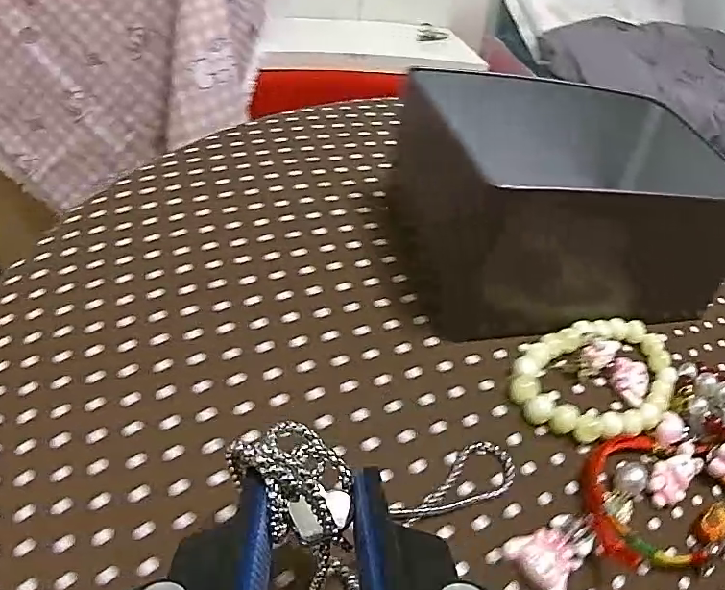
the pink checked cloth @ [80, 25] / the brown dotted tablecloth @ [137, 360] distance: 0.772 metres
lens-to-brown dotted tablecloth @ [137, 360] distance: 0.188 metres
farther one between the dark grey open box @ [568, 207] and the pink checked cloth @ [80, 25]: the pink checked cloth
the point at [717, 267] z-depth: 0.226 metres
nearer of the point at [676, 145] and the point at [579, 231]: the point at [579, 231]
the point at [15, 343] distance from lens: 0.184 metres
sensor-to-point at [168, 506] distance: 0.152 metres
